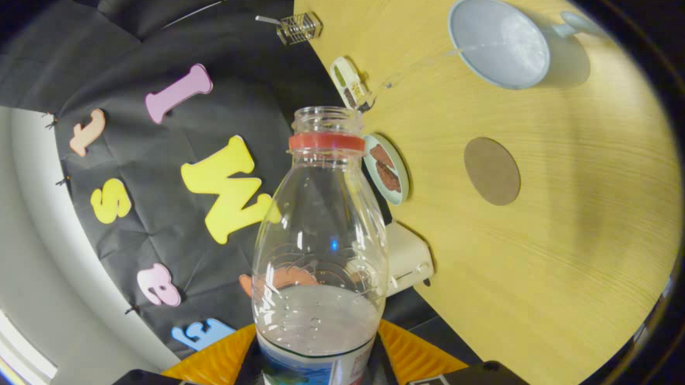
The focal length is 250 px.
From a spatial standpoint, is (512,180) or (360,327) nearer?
(360,327)

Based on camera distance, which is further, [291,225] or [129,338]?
[129,338]

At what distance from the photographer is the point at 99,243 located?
2.792 ft

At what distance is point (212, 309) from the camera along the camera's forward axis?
36.48 inches

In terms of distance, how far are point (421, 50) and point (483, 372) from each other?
37.8cm

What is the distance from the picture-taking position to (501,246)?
31.4 cm

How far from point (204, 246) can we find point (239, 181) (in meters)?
0.34

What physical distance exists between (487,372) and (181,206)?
1.04 m

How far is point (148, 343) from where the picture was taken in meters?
1.21

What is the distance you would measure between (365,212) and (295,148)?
43mm

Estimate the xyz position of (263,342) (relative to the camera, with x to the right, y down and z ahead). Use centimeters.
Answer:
(-3.4, 7.8, 9.3)

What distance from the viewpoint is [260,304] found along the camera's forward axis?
0.316 feet

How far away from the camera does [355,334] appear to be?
9.3 cm

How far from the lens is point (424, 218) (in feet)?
1.75

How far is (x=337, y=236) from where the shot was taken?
9.5 centimetres

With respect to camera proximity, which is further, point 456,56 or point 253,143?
point 253,143

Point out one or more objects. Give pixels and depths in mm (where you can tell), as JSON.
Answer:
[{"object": "round coaster", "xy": [491, 170], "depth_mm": 284}, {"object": "wooden table", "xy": [584, 243]}, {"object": "cup", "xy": [498, 43]}]

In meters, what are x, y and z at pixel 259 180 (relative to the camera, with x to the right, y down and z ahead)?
(-0.278, -0.050, 0.829)
